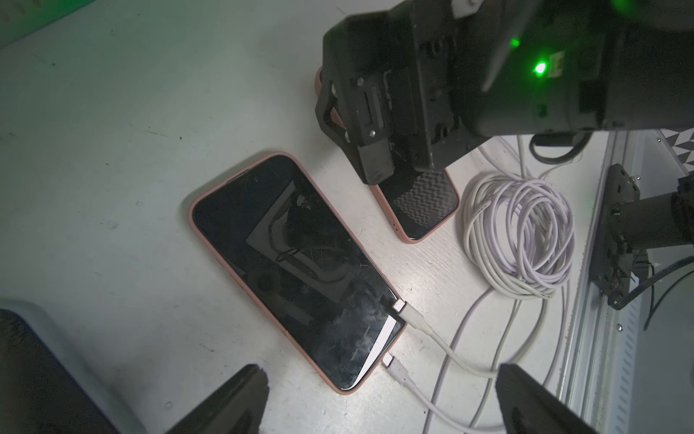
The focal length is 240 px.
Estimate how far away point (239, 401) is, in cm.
7.5
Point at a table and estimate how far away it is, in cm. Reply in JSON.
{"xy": [112, 150], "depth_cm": 13.8}
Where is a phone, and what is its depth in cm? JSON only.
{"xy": [293, 263], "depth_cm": 15.9}
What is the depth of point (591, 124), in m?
0.09
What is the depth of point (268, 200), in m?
0.16
